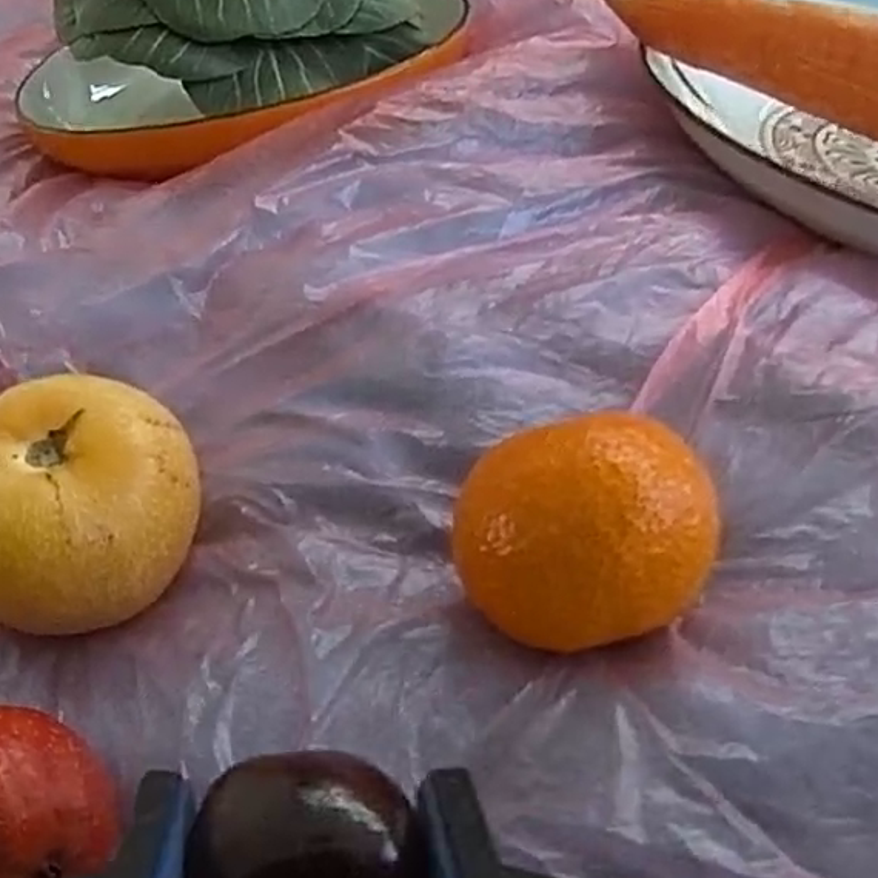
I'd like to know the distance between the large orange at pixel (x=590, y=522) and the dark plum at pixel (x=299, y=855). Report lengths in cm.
Approximately 7.0cm.
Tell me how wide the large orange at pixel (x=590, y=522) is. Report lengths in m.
Best guess: 0.045m.
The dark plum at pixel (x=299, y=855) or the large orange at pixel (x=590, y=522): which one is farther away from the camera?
The large orange is further.
